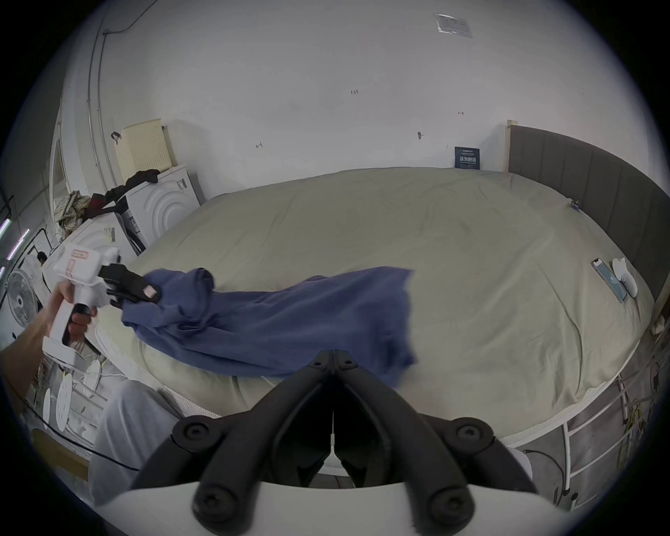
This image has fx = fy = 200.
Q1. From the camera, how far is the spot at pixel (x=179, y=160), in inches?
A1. 44.9 inches

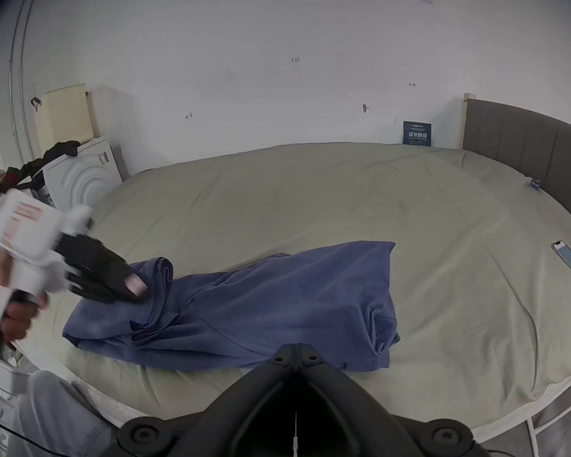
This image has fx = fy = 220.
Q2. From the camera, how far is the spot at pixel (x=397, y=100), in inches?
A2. 37.8 inches

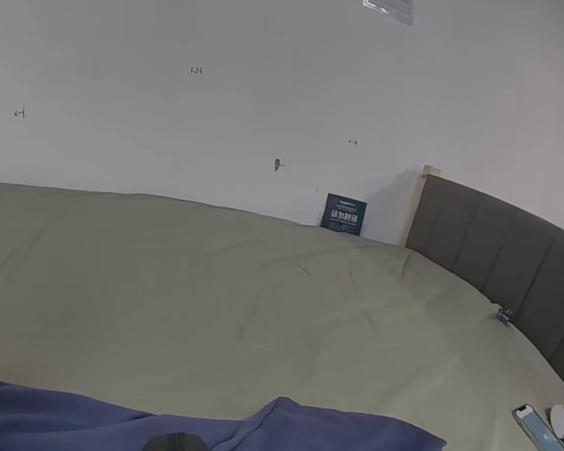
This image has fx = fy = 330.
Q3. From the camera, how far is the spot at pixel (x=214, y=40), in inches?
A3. 42.1 inches

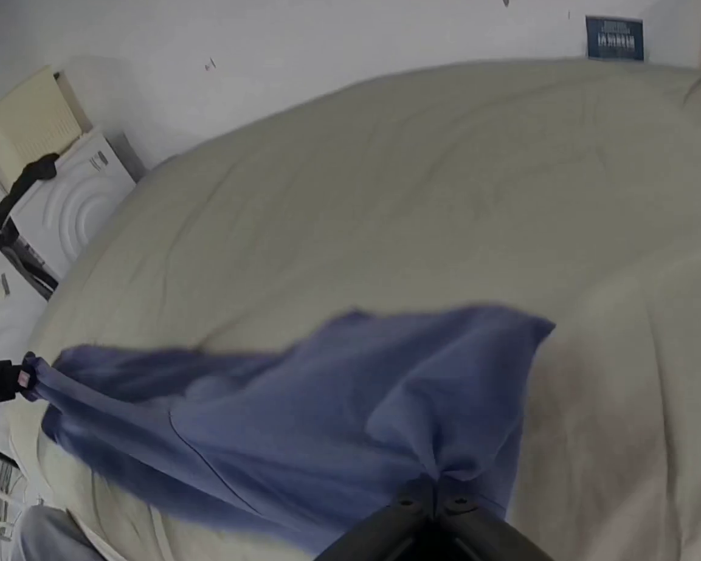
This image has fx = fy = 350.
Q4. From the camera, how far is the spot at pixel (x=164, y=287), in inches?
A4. 18.5 inches

